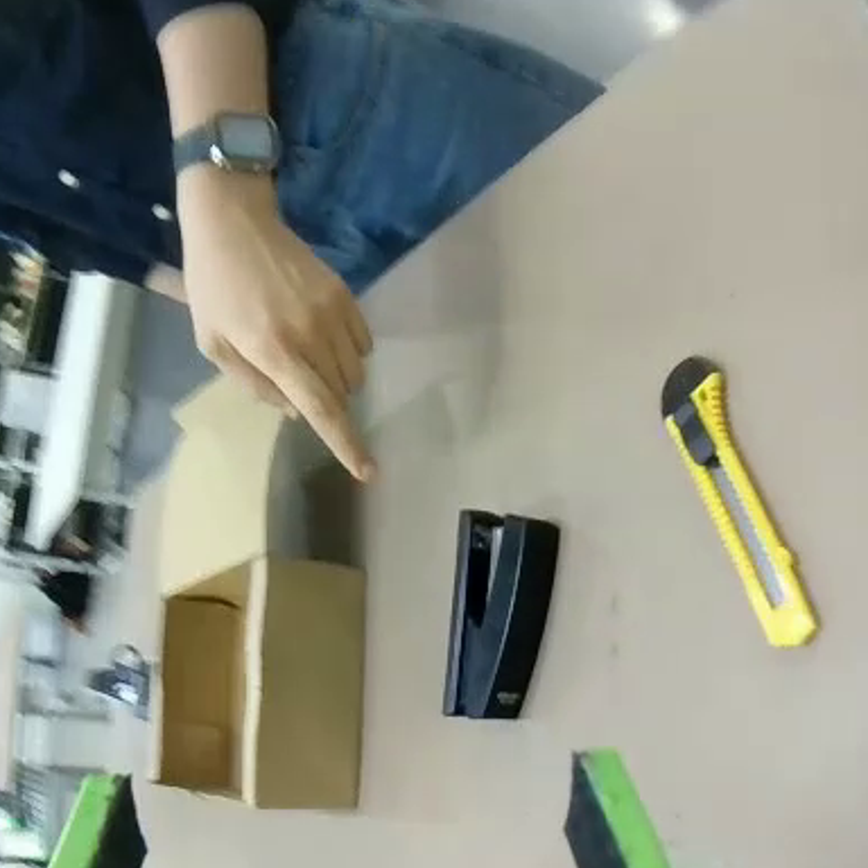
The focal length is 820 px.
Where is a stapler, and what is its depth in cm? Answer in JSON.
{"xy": [500, 613], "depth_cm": 42.6}
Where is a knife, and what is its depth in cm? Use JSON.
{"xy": [742, 507], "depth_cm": 32.6}
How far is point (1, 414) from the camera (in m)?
4.807
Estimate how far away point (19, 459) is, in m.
4.996
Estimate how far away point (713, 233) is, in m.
0.358
